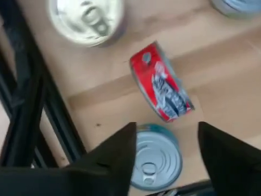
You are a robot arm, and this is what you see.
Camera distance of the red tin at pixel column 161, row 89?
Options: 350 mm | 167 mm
167 mm
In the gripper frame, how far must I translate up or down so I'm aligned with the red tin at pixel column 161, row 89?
up 7 mm
